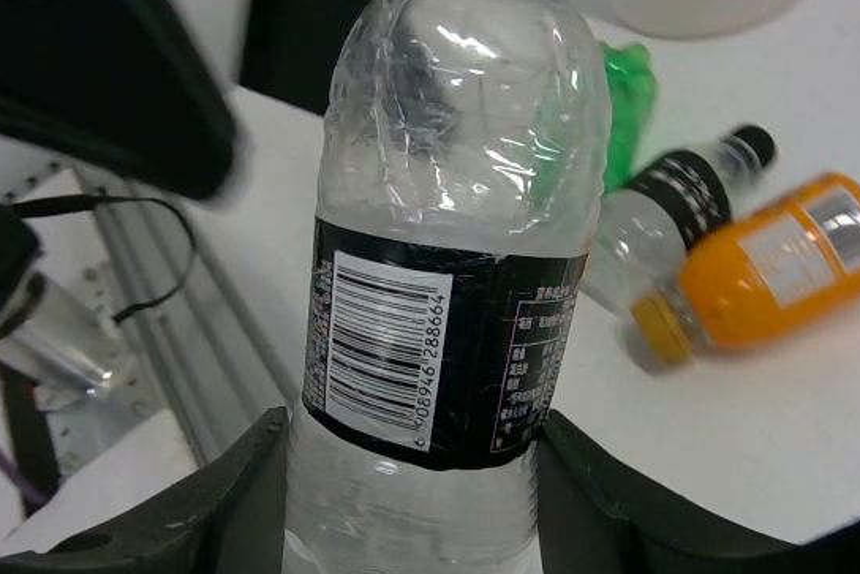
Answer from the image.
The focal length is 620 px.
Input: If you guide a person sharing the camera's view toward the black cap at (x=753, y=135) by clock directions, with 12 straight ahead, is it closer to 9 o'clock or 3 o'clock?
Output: 3 o'clock
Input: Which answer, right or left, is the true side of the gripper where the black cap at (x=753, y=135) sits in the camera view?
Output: right
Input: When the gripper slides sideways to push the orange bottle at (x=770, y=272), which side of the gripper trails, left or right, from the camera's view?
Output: left
